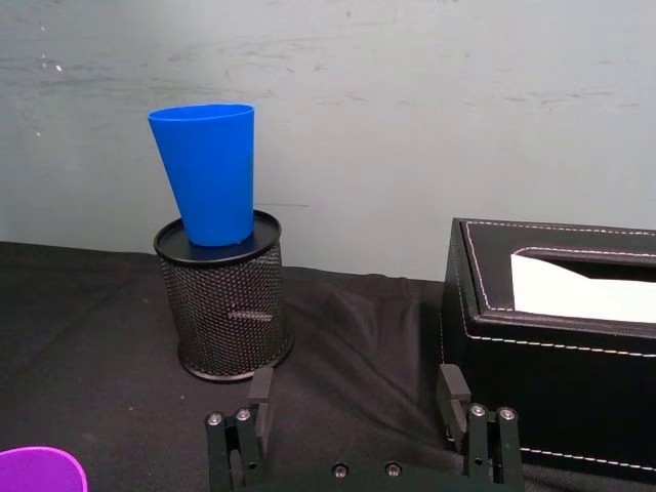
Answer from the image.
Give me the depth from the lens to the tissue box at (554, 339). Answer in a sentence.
The tissue box at (554, 339) lies at roughly 18.1 centimetres from the camera.
